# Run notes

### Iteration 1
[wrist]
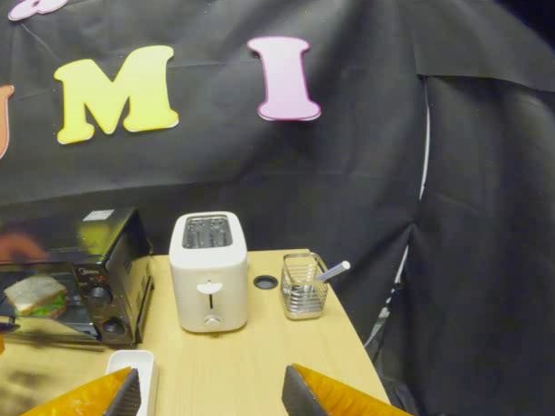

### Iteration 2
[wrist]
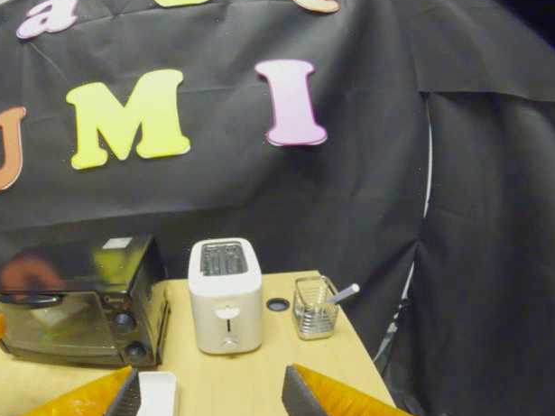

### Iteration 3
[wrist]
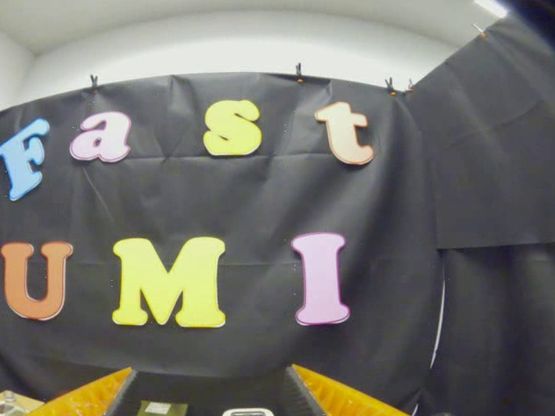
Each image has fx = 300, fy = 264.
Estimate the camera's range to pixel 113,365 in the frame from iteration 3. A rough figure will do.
65 cm
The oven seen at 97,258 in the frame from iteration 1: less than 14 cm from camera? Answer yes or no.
no
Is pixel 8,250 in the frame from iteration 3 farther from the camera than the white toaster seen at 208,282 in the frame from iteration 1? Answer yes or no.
yes
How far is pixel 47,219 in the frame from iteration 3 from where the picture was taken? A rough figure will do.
73 cm
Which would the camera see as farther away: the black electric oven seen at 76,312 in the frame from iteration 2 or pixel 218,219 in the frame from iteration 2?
pixel 218,219 in the frame from iteration 2
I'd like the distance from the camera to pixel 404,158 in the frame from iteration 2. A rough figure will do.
85 cm
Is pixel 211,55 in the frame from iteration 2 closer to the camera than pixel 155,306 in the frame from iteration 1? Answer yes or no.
no
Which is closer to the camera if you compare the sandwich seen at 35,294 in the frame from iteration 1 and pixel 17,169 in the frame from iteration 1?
the sandwich seen at 35,294 in the frame from iteration 1
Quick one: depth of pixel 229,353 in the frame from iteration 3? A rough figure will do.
73 cm
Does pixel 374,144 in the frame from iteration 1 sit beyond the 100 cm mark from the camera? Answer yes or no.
no
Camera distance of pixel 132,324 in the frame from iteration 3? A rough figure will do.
71 cm
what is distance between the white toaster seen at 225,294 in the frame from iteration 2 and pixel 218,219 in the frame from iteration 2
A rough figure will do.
39 cm
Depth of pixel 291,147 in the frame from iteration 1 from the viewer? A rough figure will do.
78 cm
